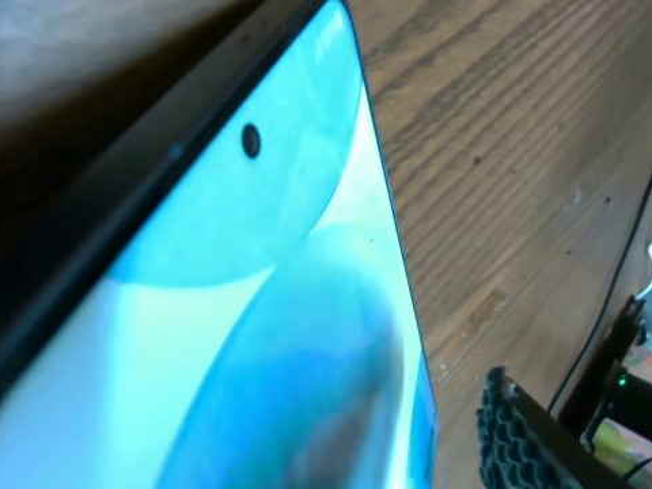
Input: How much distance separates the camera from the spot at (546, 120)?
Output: 156 mm
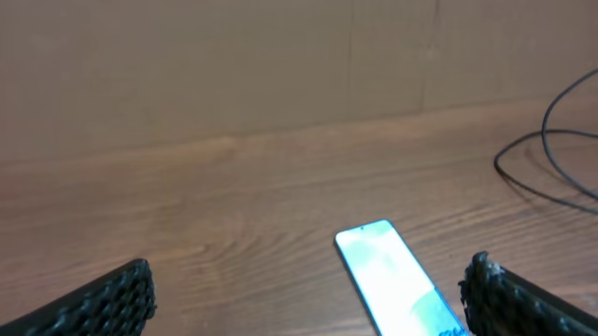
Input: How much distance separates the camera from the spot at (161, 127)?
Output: 548 mm
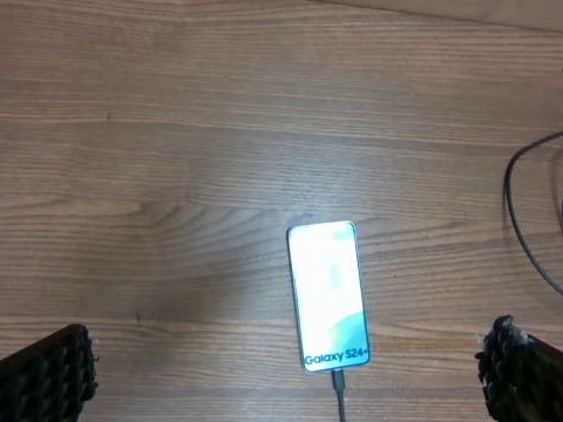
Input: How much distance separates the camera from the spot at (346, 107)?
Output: 449 mm
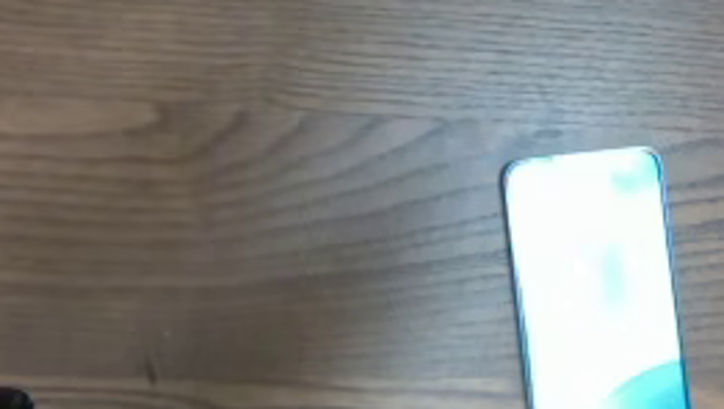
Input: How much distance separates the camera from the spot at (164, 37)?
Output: 422 mm
